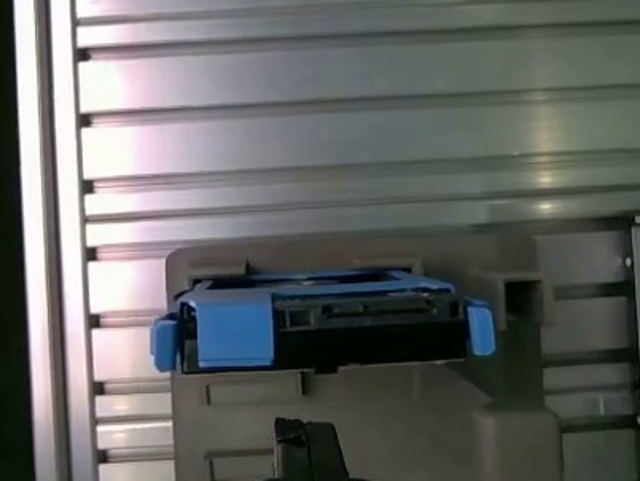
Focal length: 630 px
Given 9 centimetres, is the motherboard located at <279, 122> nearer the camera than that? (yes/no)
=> I can't tell, because I don't see any motherboard.
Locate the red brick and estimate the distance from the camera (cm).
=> No red brick in view, so I can't say.
Locate the disk and estimate the distance from the camera (cm).
=> <323, 327>, 22.3 centimetres
From this vantage point, how far off is the spot at <180, 346>?
=> 21.5 centimetres
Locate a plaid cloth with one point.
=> I don't see the plaid cloth anywhere in the frame.
